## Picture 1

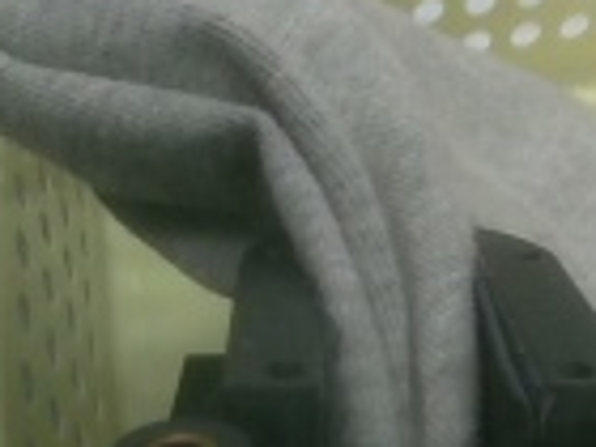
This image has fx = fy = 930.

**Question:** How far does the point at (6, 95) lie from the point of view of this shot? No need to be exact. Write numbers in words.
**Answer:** Ninety-nine millimetres.

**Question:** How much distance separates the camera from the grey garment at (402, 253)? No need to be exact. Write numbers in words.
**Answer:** Ninety-six millimetres.

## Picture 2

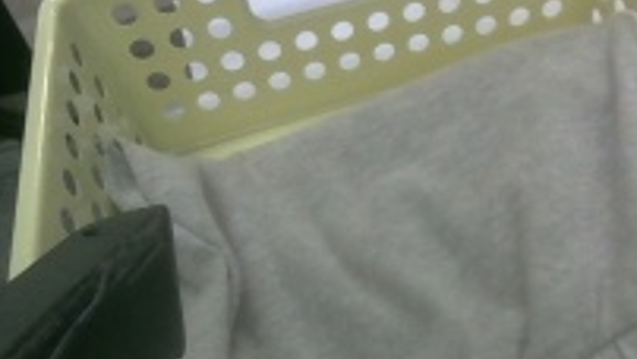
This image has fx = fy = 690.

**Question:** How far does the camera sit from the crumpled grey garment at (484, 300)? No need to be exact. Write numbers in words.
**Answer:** One hundred ninety-seven millimetres.

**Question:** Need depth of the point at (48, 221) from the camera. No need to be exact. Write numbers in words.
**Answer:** One hundred eighty-five millimetres.

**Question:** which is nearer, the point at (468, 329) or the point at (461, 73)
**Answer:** The point at (468, 329).

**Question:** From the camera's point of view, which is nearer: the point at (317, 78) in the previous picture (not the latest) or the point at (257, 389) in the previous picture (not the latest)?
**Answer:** The point at (257, 389) in the previous picture (not the latest).

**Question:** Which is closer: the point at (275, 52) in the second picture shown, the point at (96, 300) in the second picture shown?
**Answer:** The point at (96, 300) in the second picture shown.

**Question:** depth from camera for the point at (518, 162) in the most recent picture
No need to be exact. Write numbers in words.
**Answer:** Two hundred eleven millimetres.

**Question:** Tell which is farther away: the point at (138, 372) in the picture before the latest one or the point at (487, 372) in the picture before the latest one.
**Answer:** The point at (138, 372) in the picture before the latest one.

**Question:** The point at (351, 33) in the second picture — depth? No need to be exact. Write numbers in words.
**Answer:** Two hundred seventy-nine millimetres.

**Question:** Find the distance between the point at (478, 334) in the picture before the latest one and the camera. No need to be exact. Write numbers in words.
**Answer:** Ninety-one millimetres.

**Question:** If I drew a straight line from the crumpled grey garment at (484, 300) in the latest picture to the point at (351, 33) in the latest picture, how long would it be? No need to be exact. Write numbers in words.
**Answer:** One hundred thirty millimetres.

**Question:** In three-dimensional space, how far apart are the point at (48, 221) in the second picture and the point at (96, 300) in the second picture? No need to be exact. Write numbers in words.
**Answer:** One hundred seventeen millimetres.

